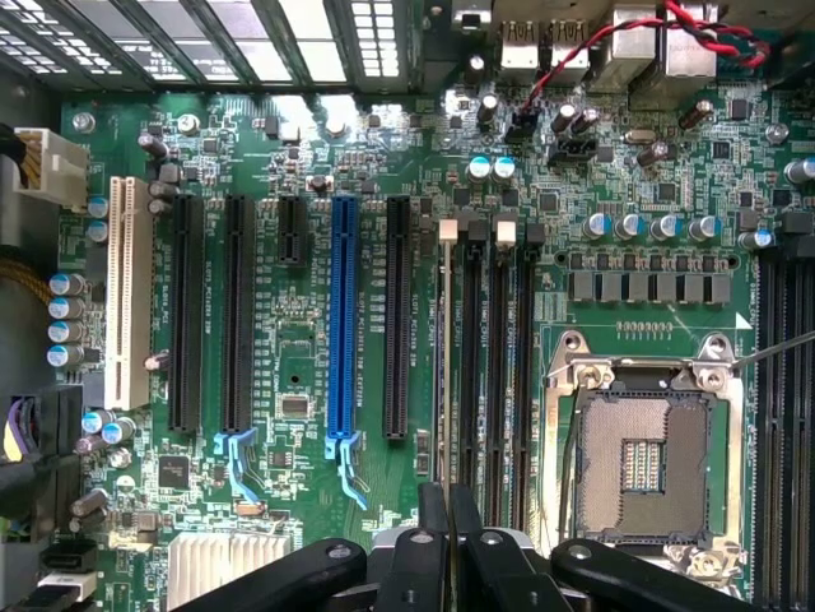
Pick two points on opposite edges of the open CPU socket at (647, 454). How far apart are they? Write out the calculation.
Actual span ≈ 7.7 cm
Endpoints: (543, 453), (742, 456)
Span in the image = sqrt((742 - 543)^2 + (456 - 453)^2) = 199 px
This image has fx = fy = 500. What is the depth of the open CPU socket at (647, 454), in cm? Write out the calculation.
Depth = focal length * actual span / span in the image = 500 * 7.7 / 199 = 19.3 cm
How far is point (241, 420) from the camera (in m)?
0.192
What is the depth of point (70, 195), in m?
0.188
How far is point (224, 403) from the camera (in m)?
0.193
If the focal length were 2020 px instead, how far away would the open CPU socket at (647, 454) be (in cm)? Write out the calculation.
Depth = focal length * actual span / span in the image = 2020 * 7.7 / 199 = 78.2 cm
